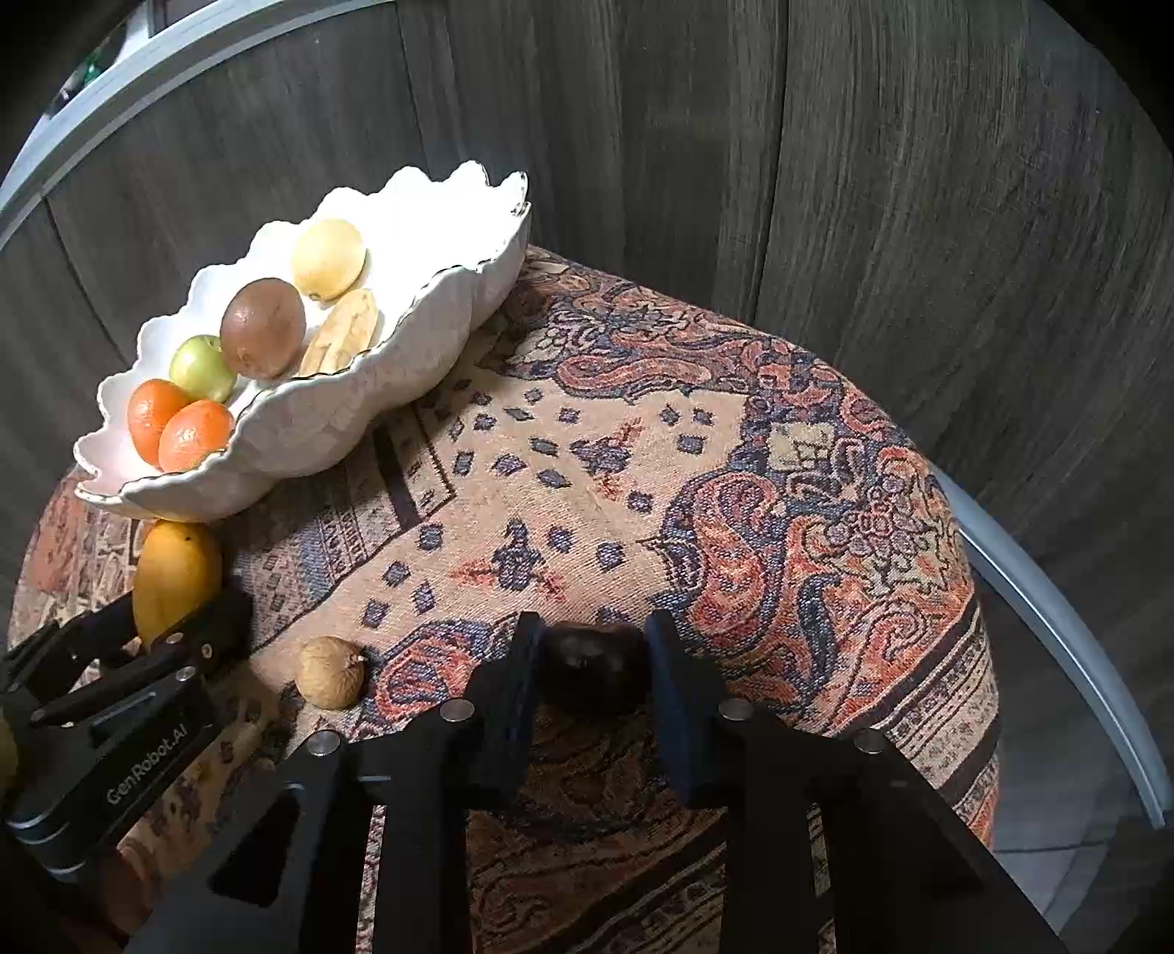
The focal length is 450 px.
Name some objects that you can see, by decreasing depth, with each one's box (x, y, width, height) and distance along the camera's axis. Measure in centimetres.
- white scalloped bowl: [74, 162, 456, 360], 22.9 cm
- pale yellow fruit: [291, 219, 75, 81], 22.3 cm
- beige fruit slice: [298, 288, 80, 89], 18.2 cm
- small brown round fruit: [220, 277, 86, 102], 17.6 cm
- patterned tablecloth: [10, 249, 987, 704], 16.6 cm
- small brown round fruit: [295, 636, 70, 74], 10.8 cm

